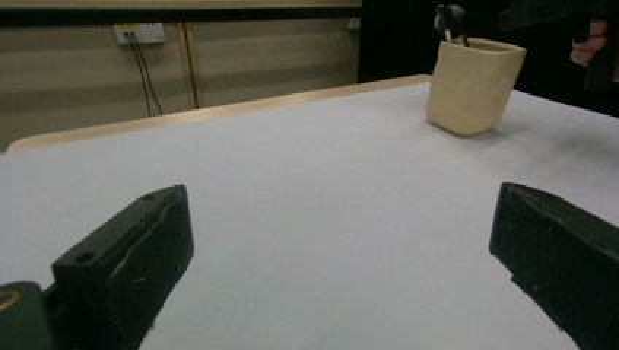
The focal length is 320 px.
Between the cup at column 473, row 86 and the spot at pixel column 391, row 263, what's closest to the camera?
the spot at pixel column 391, row 263
Range to the spot at pixel column 257, row 66 in m?
1.591 m
How far away from the viewer does the spot at pixel column 250, row 277 sit in m?
0.214 m
